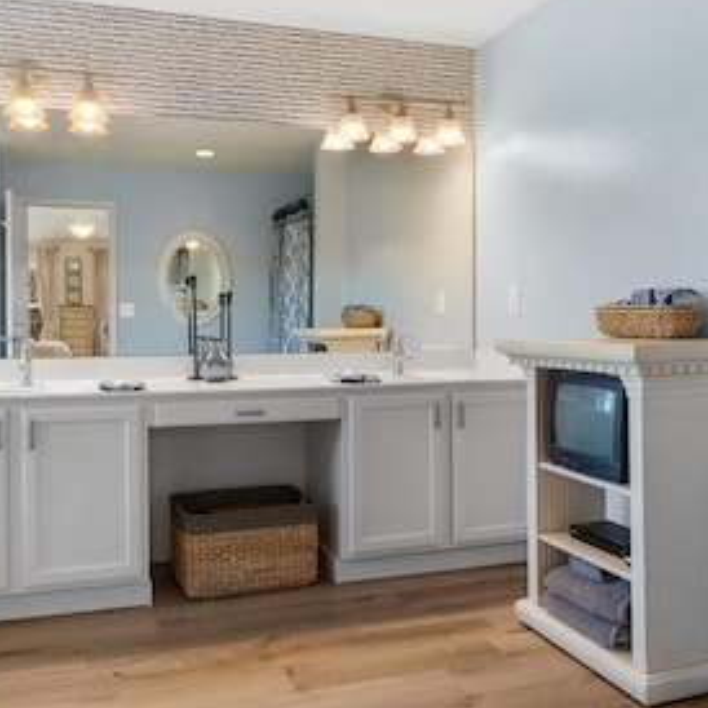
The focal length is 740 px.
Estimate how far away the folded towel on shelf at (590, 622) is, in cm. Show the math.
Edge pixels: (543, 606), (630, 642)
Real size: about 29.5 cm
Size in the image = sqrt((630 - 543)^2 + (642 - 606)^2) = 94 px
Distance from the camera = focal length * real size / size in the image = 740 * 29.5 / 94 = 232.2 cm
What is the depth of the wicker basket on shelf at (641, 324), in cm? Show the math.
Edge pixels: (594, 321), (703, 323)
Real size: about 33.6 cm
Size in the image = sqrt((703 - 594)^2 + (323 - 321)^2) = 109 px
Distance from the camera = focal length * real size / size in the image = 740 * 33.6 / 109 = 228.1 cm
